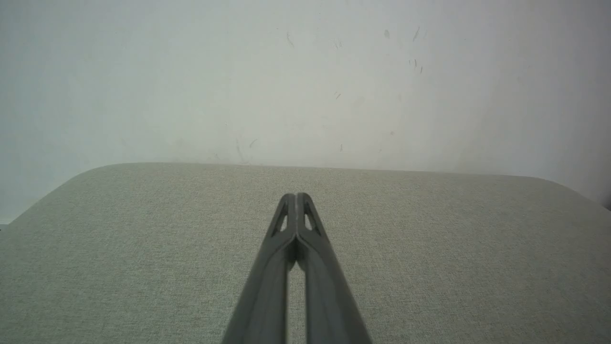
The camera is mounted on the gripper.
the surface at (430,279)-to-surface at (350,226) depth gap:
2.5 in
closer to viewer the surface at (266,140) vs the surface at (140,235):
the surface at (140,235)
depth of the surface at (224,190):
14.7 in
Euclidean the surface at (140,235)–the surface at (473,317):
14.5 in
the surface at (476,51) distance from lens:
19.8 in
